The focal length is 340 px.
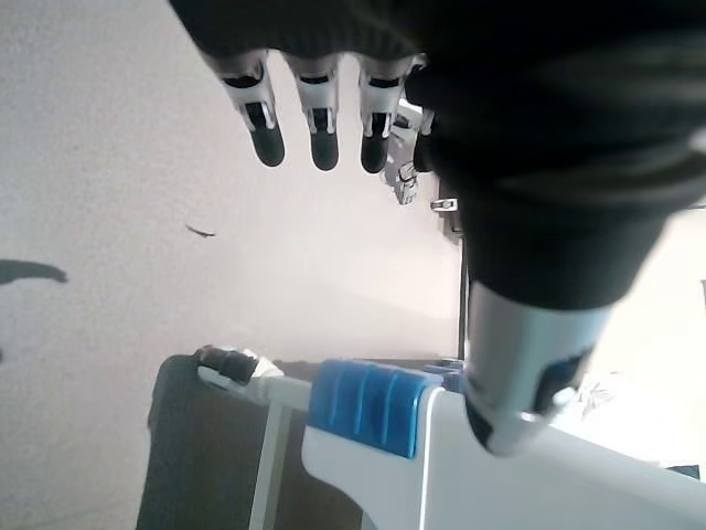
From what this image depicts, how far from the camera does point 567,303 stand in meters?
0.09

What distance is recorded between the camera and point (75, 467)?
0.49m

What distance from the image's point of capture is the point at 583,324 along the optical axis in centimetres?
10.5

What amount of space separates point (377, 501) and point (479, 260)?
283 millimetres

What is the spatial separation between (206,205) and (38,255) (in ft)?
0.83

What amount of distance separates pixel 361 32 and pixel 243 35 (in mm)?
39

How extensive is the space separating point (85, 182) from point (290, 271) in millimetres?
397

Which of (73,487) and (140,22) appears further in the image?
(140,22)

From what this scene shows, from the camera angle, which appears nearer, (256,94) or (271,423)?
(256,94)

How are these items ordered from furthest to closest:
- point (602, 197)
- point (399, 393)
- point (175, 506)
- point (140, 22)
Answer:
point (175, 506)
point (140, 22)
point (399, 393)
point (602, 197)

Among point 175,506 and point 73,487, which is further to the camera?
point 175,506

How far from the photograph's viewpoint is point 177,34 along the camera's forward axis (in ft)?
1.94

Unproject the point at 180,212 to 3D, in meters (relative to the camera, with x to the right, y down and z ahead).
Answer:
(-0.308, -0.124, 0.601)

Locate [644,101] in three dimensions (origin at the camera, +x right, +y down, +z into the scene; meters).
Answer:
(0.063, -0.040, 0.076)

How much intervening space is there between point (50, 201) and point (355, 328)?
0.71m

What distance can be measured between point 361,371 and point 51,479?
47.7 cm

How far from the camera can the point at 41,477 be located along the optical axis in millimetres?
464

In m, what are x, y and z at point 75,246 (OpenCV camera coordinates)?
(-0.396, -0.053, 0.488)

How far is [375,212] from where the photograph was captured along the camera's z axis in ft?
3.51

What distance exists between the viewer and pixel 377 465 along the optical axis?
12.02 inches

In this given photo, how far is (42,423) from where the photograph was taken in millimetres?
464

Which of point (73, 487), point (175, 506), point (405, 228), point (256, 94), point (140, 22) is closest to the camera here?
point (256, 94)

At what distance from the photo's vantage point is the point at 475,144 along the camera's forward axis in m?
0.07
